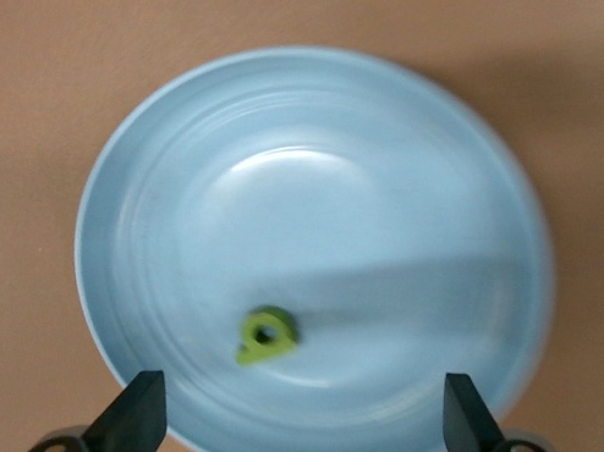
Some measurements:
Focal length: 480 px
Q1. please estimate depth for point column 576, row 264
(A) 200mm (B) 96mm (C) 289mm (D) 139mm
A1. (A) 200mm

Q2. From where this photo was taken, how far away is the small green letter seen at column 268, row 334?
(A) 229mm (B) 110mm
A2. (A) 229mm

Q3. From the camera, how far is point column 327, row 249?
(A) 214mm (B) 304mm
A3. (A) 214mm

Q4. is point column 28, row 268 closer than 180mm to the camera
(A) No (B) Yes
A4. (A) No

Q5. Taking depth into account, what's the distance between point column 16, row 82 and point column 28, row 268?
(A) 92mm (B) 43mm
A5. (A) 92mm

